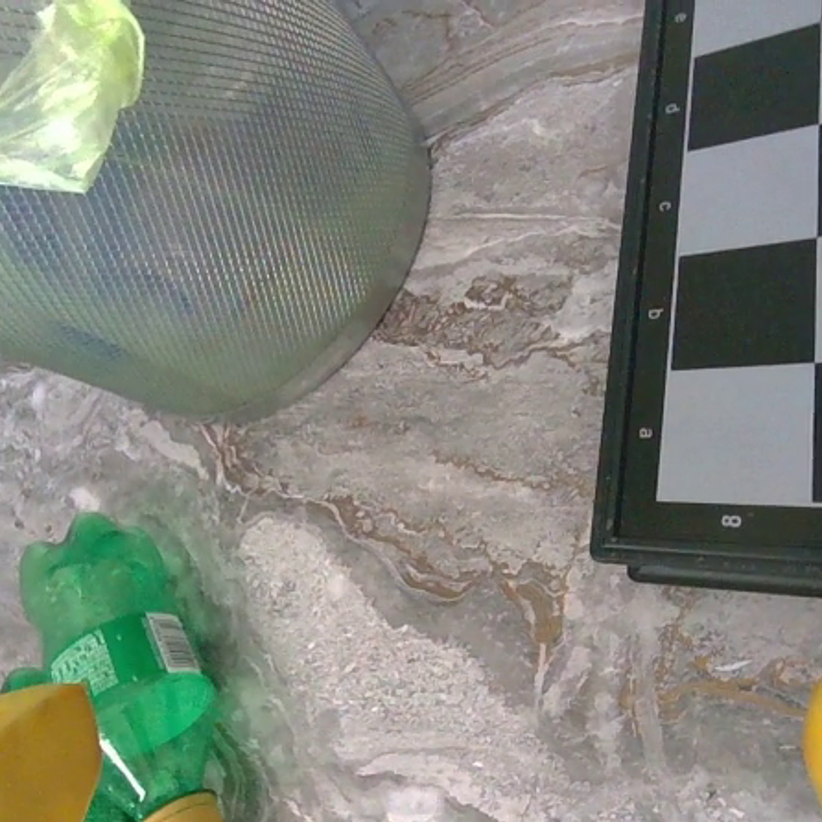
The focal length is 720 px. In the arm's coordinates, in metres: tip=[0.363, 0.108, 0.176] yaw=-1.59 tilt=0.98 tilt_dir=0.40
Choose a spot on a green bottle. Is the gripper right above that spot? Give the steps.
Green bottle: pixel (129, 692)
Where the gripper would land: (719, 738)
Gap right in the picture ≈ -0.205 m
Gap up in the picture ≈ 0.021 m
Picture right, in the arm's axes = (cos(yaw), sin(yaw)) = (cos(-1.59), sin(-1.59)) = (-0.019, -1.000)
Picture up, in the arm's axes = (-sin(yaw), cos(yaw)) = (1.000, -0.019)
Move = gap right * picture right + gap up * picture up = -0.205 * (-0.019, -1.000) + 0.021 * (1.000, -0.019) = (0.025, 0.205) m
Goal = tip + move = (0.363, 0.108) + (0.025, 0.205) = (0.388, 0.313) m
Distance to move = sqrt(0.025^2 + 0.205^2) = 0.207 m
Lined up (within 0.02 m)? 0.207 >= 0.02, so no
